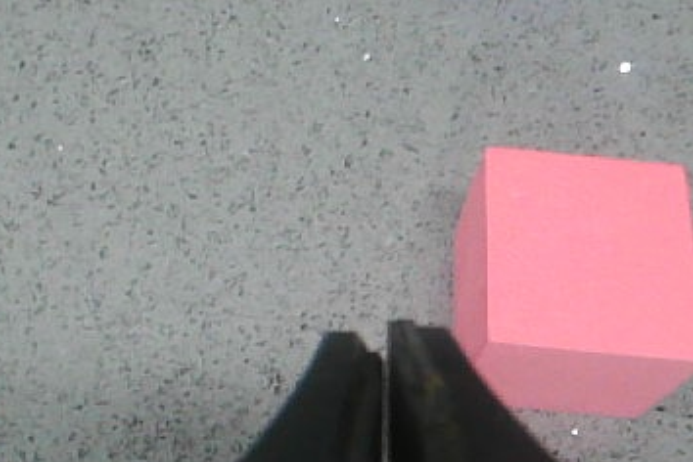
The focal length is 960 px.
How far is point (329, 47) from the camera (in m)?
0.37
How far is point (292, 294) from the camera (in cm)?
31.6
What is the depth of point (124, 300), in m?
0.31
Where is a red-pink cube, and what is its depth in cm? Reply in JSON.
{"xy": [580, 294], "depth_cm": 26.1}
